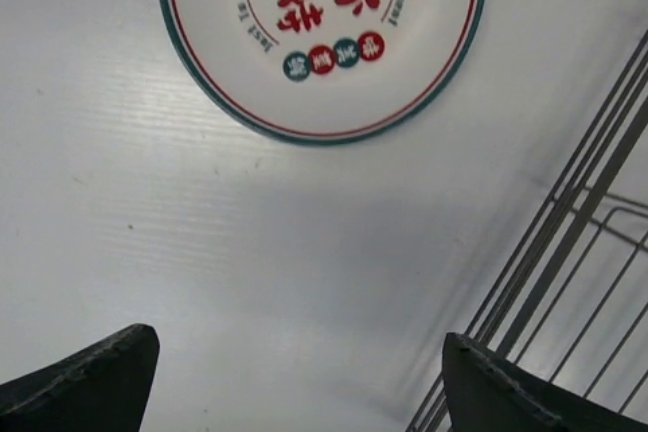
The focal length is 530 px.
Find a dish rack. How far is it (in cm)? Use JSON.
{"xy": [617, 300], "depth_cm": 36.8}
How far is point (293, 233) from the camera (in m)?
0.349
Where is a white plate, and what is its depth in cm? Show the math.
Location: (321, 49)
Edges: (176, 49), (467, 49)
Size in the image = 467 - 176 = 291 px
Actual size ~ 16.8 cm
Depth = focal length * actual size / size in the image = 530 * 16.8 / 291 = 30.6 cm
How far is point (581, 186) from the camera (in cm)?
34.1
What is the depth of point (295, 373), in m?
0.378
